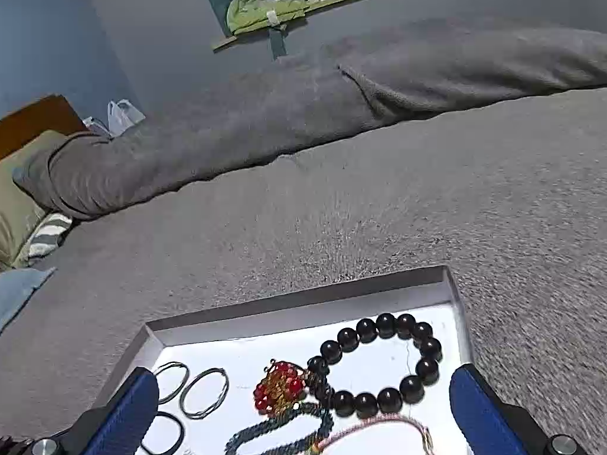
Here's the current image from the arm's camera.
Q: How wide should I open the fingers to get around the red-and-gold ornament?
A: Approx. 3.0 centimetres.
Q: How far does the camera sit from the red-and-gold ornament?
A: Approx. 23.7 centimetres.
